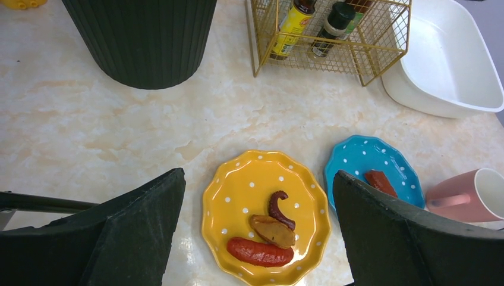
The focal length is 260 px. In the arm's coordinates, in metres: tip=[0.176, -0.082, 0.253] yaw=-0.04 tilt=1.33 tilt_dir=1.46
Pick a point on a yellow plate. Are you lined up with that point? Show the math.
Yellow plate: at (260, 173)
Where the gripper would land if lowered vertically: (211, 228)
Offset right in the image ≈ 0.071 m
Offset up in the image ≈ 0.086 m
Image right, in the arm's axes = (cos(yaw), sin(yaw)) = (cos(-0.04), sin(-0.04)) = (0.999, -0.040)
Image up, in the arm's axes = (-sin(yaw), cos(yaw)) = (0.040, 0.999)
Move = offset right × image right + offset up × image up = 0.071 × (0.999, -0.040) + 0.086 × (0.040, 0.999) = (0.074, 0.083) m
Goal = tip + move = (0.176, -0.082) + (0.074, 0.083) = (0.250, 0.001) m
Distance to move = √(0.074² + 0.083²) = 0.111 m
Lined up (within 0.02 m)? 0.111 ≥ 0.02, so no
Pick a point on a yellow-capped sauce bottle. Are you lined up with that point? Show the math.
Yellow-capped sauce bottle: at (295, 22)
Where the gripper would land if lowered vertically: (211, 228)
Offset right in the image ≈ 0.094 m
Offset up in the image ≈ 0.292 m
Image right, in the arm's axes = (cos(yaw), sin(yaw)) = (cos(-0.04), sin(-0.04)) = (0.999, -0.040)
Image up, in the arm's axes = (-sin(yaw), cos(yaw)) = (0.040, 0.999)
Move = offset right × image right + offset up × image up = 0.094 × (0.999, -0.040) + 0.292 × (0.040, 0.999) = (0.106, 0.288) m
Goal = tip + move = (0.176, -0.082) + (0.106, 0.288) = (0.282, 0.206) m
Distance to move = √(0.106² + 0.288²) = 0.307 m
Lined up (within 0.02 m)? 0.307 ≥ 0.02, so no
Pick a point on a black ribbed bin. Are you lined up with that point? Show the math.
Black ribbed bin: at (144, 35)
Where the gripper would land if lowered vertically: (211, 228)
Offset right in the image ≈ -0.109 m
Offset up in the image ≈ 0.203 m
Image right, in the arm's axes = (cos(yaw), sin(yaw)) = (cos(-0.04), sin(-0.04)) = (0.999, -0.040)
Image up, in the arm's axes = (-sin(yaw), cos(yaw)) = (0.040, 0.999)
Move = offset right × image right + offset up × image up = -0.109 × (0.999, -0.040) + 0.203 × (0.040, 0.999) = (-0.101, 0.207) m
Goal = tip + move = (0.176, -0.082) + (-0.101, 0.207) = (0.075, 0.125) m
Distance to move = √((-0.101)² + 0.207²) = 0.230 m
Lined up (within 0.02 m)? 0.230 ≥ 0.02, so no
